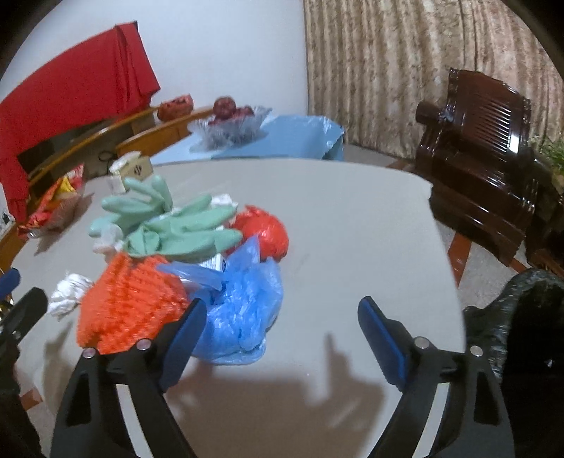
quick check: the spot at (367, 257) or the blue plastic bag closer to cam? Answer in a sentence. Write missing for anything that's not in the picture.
Weighing the spot at (367, 257) against the blue plastic bag for camera distance, the nearer is the blue plastic bag.
